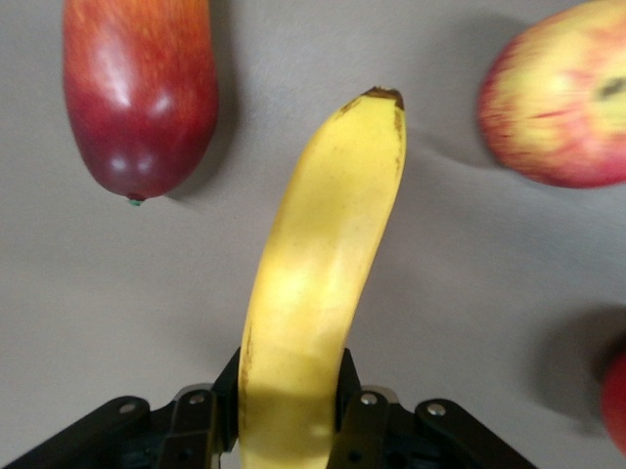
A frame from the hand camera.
Operator: From where this photo was taken, how far away is the spot at (167,302)? Report lengths in centimetres.
Robot: about 23.5 centimeters
Operator: From where this photo was taken, how far away is the spot at (136,426)? Report lengths in centimetres.
Robot: about 10.4 centimeters
Operator: What depth does the camera see the spot at (494,296) at? Report lengths in centimetres.
Robot: about 21.8 centimeters
Operator: Compute the depth of the spot at (299,252) in camera coordinates. Report lengths in centimetres.
Robot: about 12.2 centimeters
Operator: How far off is the spot at (136,426) from the spot at (536,144)? Report lengths in centimetres.
Robot: about 16.9 centimeters
